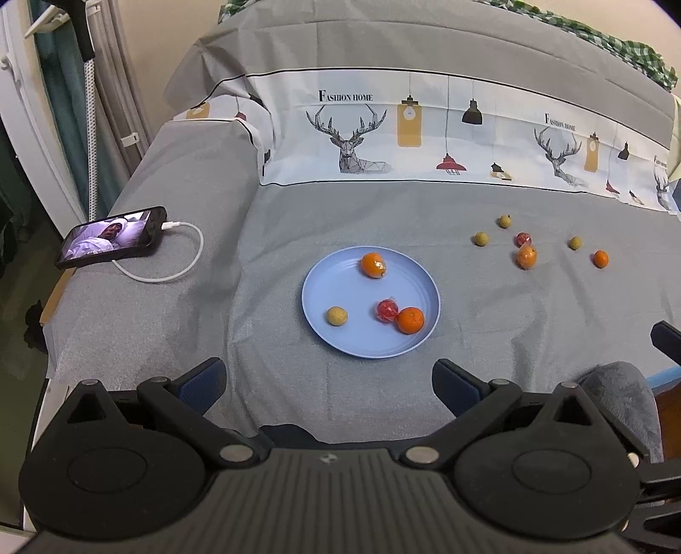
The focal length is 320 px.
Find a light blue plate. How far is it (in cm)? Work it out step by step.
Position in the image: (336, 281)
Endpoints: (302, 302), (439, 302)
Span in the image = 439 − 302 = 137 px
Physical span ≈ 20.0 cm
Depth = focal length × physical span ÷ span in the image = 320 × 20.0 ÷ 137 = 46.7 cm
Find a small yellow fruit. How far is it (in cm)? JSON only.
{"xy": [336, 316], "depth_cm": 43.1}
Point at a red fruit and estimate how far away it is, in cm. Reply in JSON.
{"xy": [386, 308], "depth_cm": 43.0}
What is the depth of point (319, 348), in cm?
42.2
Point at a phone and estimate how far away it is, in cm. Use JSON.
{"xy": [126, 235], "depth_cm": 31.9}
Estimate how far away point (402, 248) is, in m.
0.542
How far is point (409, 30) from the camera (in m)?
0.548
